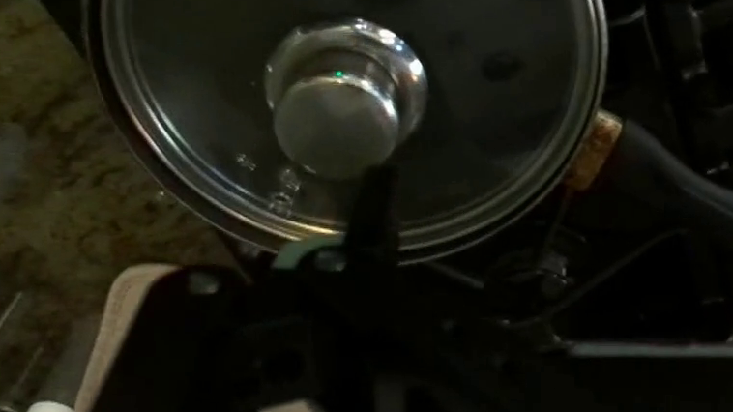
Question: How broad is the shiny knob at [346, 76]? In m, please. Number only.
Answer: 0.056

